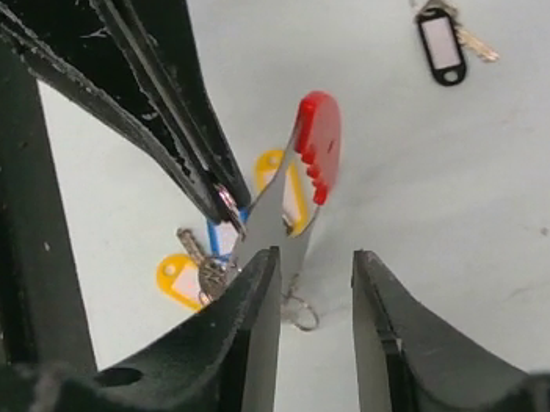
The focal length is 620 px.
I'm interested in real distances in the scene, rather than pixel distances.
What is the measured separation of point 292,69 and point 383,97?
54 mm

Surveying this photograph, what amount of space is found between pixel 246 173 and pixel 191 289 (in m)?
0.07

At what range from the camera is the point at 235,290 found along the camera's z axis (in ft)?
0.37

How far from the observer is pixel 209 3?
14.12 inches

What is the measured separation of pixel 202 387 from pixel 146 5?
0.10 metres

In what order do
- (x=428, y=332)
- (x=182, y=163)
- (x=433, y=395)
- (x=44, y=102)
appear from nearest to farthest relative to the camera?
1. (x=433, y=395)
2. (x=428, y=332)
3. (x=182, y=163)
4. (x=44, y=102)

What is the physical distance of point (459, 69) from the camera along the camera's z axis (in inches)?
13.40

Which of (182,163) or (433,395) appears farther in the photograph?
(182,163)

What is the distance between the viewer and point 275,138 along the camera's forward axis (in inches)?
13.39

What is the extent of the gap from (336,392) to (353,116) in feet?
0.48

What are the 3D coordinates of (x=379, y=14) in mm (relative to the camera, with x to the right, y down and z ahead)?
(61, -112, 352)

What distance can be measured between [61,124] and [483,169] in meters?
0.24

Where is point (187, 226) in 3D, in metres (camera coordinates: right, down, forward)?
(-0.047, 0.011, 0.334)

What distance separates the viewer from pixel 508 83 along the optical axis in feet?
1.11

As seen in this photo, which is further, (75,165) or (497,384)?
(75,165)

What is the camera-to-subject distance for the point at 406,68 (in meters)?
0.34

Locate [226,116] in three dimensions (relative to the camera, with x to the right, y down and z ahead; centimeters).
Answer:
(-2.7, -5.0, 34.4)

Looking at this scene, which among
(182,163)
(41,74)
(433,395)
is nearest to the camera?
(433,395)

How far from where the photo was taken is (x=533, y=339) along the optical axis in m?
0.31

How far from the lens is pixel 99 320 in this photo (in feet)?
1.07

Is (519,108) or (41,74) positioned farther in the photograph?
(519,108)

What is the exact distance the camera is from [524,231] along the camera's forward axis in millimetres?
322

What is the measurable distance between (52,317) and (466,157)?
9.41 inches
